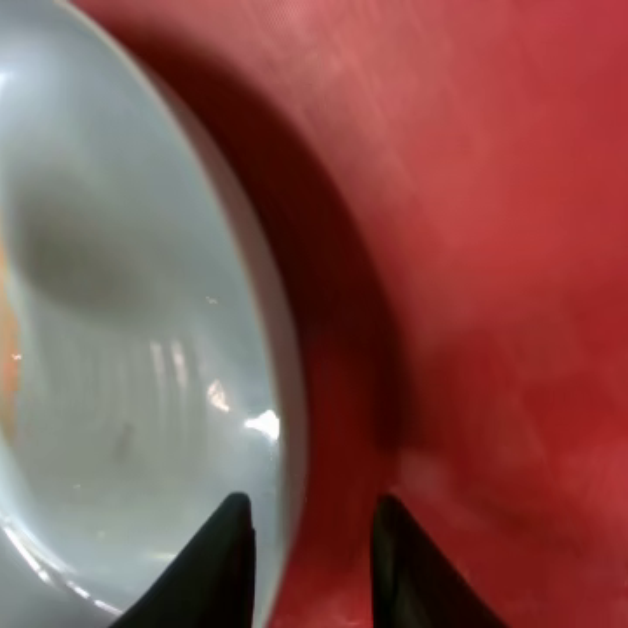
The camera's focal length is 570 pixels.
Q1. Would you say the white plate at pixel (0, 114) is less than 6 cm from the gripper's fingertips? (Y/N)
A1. N.

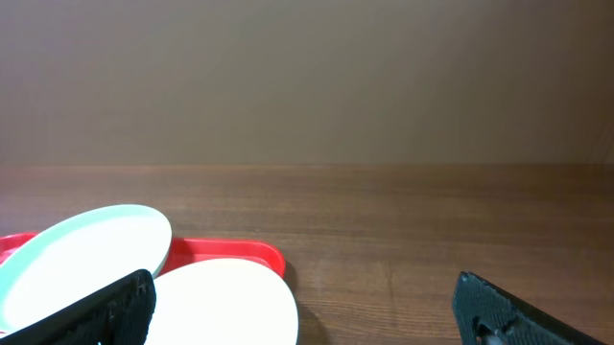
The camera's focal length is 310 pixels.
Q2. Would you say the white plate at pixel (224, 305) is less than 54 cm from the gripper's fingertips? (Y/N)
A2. Y.

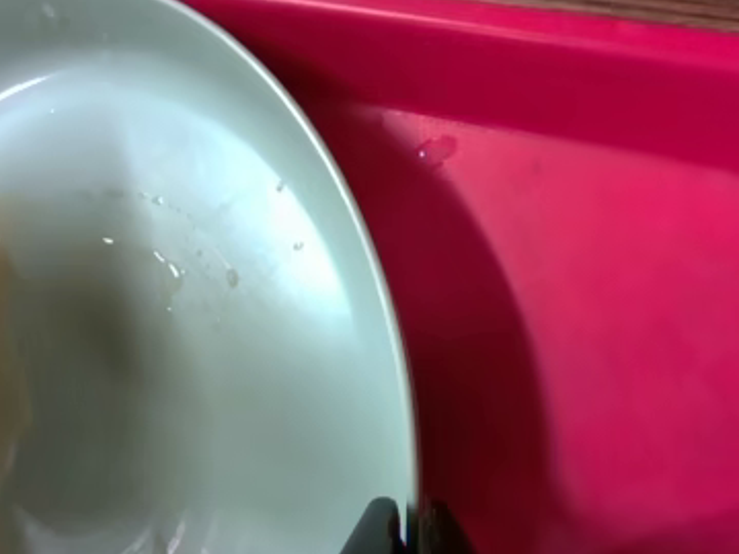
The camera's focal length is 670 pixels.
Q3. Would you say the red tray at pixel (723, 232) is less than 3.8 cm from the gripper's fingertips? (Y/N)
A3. N.

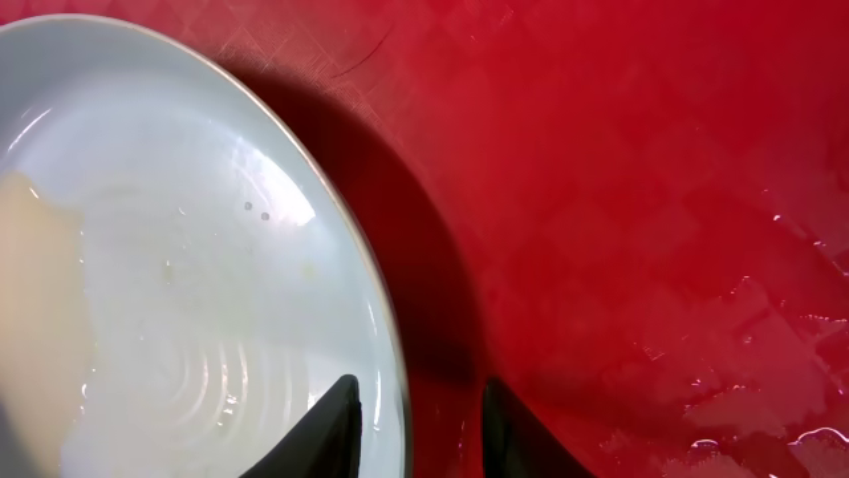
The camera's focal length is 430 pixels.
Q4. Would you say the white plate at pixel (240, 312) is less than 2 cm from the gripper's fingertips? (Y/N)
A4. N.

